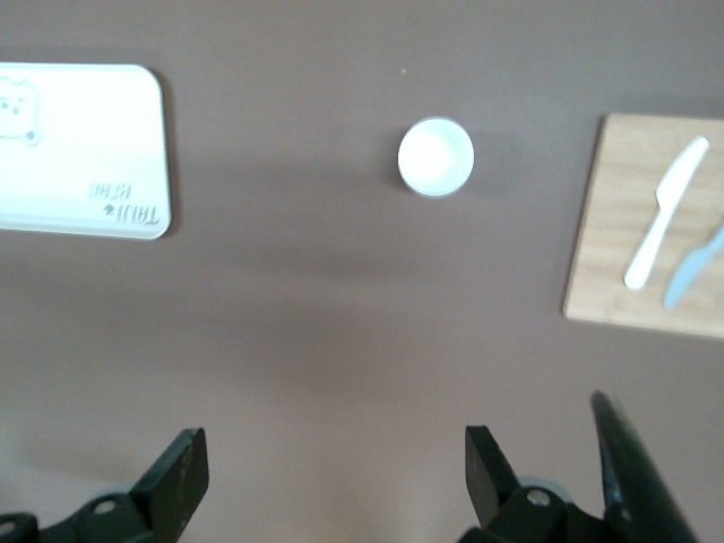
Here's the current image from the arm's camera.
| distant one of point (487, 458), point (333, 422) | Point (333, 422). |
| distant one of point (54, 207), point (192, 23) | Point (54, 207). |
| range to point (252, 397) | 65.0 cm. |
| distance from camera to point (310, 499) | 68.2 cm. |
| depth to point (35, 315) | 67.6 cm. |
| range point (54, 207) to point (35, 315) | 18.3 cm. |
